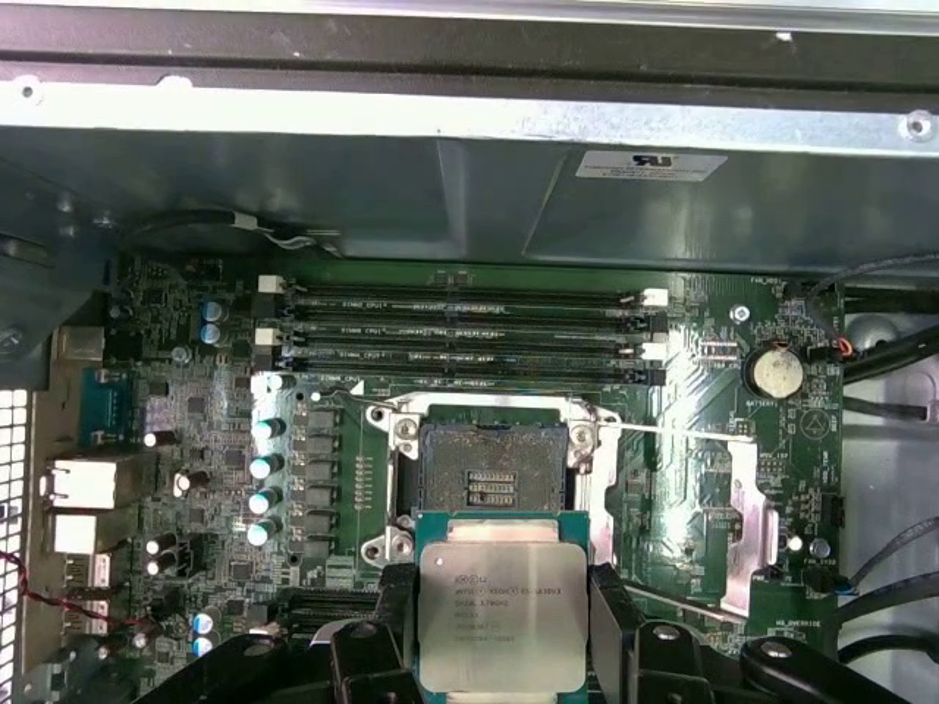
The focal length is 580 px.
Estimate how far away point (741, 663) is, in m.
0.106
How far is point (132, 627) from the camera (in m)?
0.230
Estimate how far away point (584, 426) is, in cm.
23.1
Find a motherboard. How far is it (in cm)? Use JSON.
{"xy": [317, 402], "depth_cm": 23.6}
